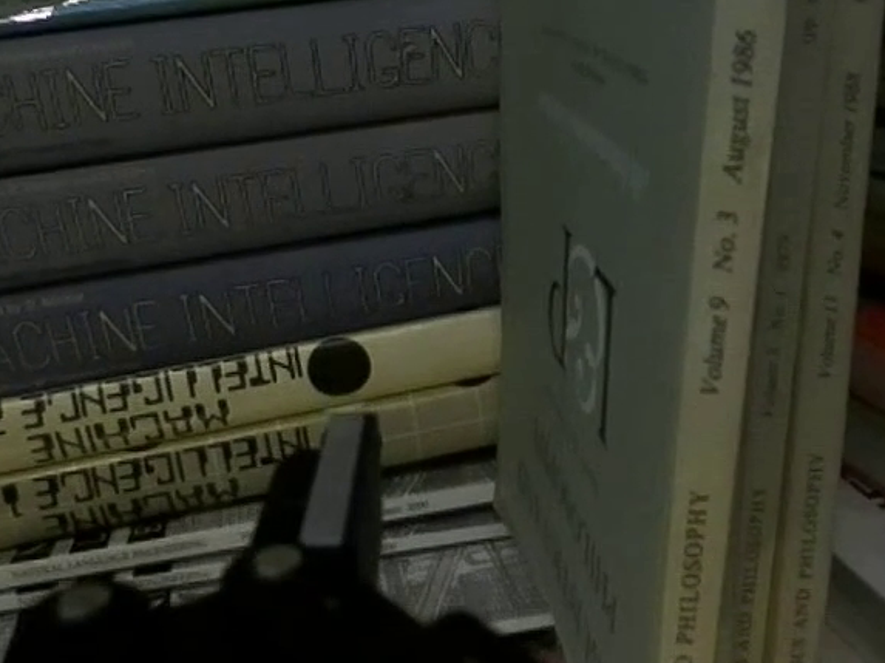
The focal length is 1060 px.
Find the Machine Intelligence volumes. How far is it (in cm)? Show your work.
Pixel: (179, 192)
Edge pixels: (183, 154), (199, 259)
Span in pixels = √((199 - 183)² + (259 - 154)²) = 106 px
Actual span ≈ 3.7 cm
Distance = focal length × actual span / span in pixels = 1060 × 3.7 / 106 = 37.0 cm
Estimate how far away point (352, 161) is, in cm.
37.1
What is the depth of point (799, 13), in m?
0.208
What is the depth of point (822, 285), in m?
0.227
